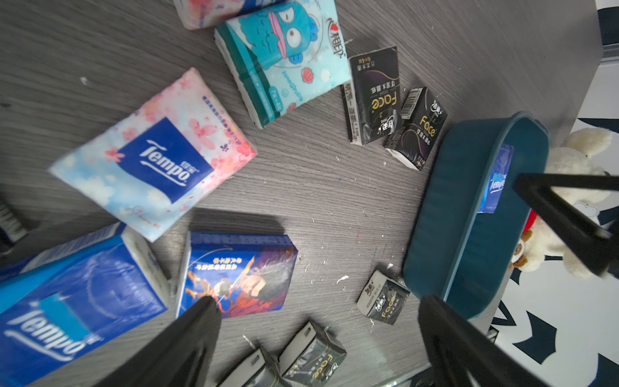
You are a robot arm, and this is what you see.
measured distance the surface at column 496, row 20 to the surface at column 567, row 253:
0.450 m.
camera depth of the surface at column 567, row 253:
0.427 m.
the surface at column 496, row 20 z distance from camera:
0.265 m.
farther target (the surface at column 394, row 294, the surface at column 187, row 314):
The surface at column 394, row 294.
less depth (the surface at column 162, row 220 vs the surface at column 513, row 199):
The surface at column 162, row 220.
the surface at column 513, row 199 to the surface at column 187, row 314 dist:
0.393 m.
